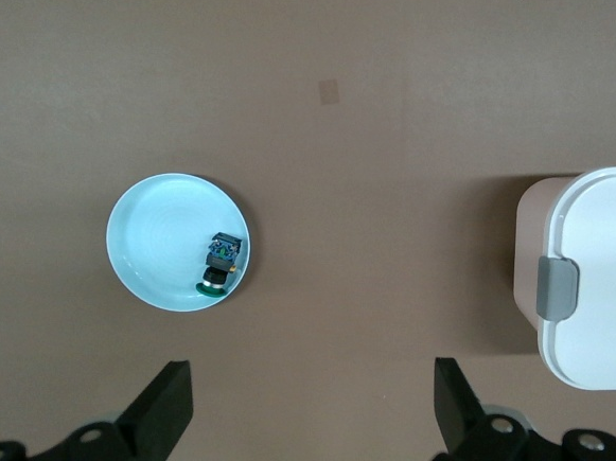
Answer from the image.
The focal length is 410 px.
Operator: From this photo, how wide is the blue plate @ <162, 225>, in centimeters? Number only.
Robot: 18.3
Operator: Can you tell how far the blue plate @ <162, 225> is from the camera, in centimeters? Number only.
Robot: 54.0
